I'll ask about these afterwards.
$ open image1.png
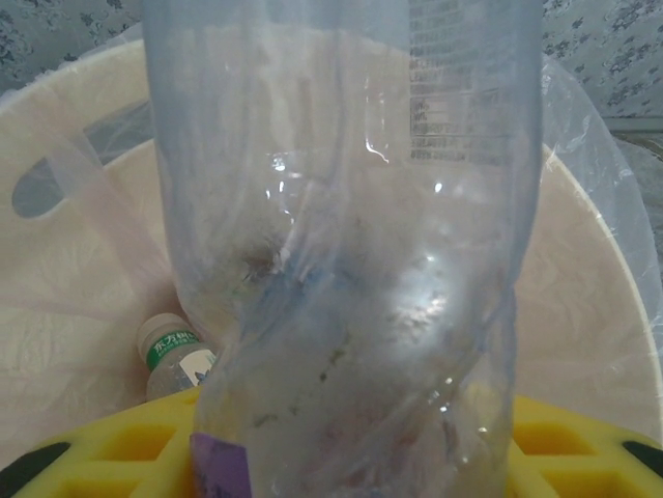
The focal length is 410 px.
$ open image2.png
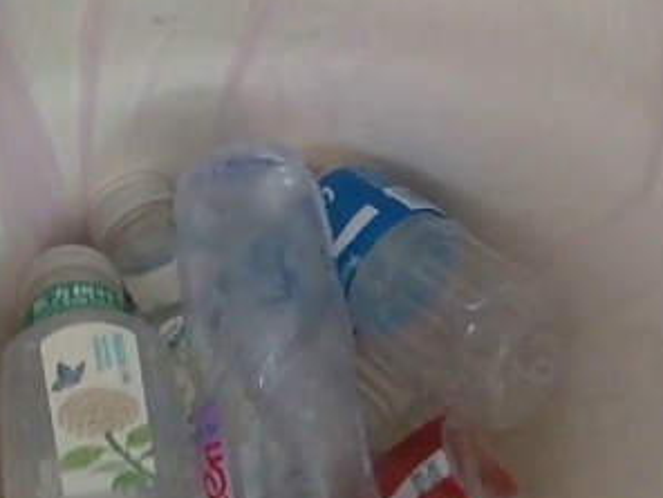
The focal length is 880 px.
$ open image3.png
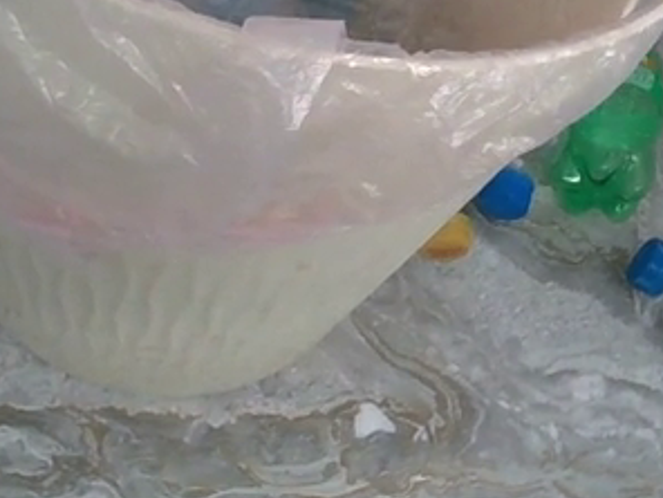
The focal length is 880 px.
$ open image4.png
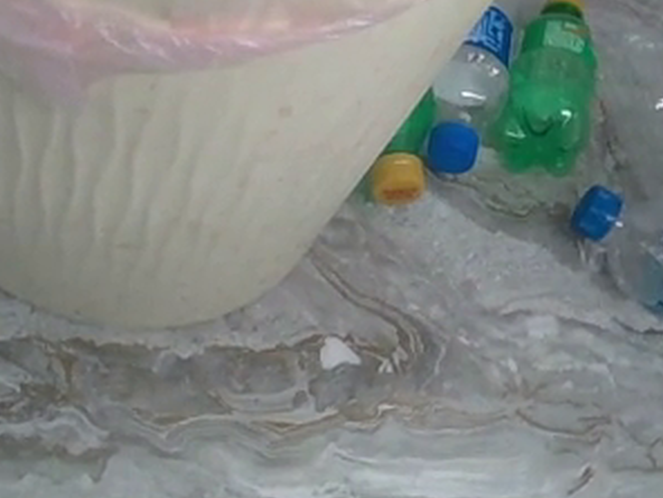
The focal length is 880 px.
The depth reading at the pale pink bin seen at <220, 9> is 231 mm.
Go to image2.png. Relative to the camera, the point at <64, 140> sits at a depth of 332 mm.
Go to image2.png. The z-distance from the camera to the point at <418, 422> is 337 mm.
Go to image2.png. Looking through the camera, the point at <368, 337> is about 353 mm away.
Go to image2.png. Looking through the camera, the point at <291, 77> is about 356 mm away.
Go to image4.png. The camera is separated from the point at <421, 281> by 505 mm.
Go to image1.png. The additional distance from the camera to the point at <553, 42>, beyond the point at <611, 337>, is 300 mm.
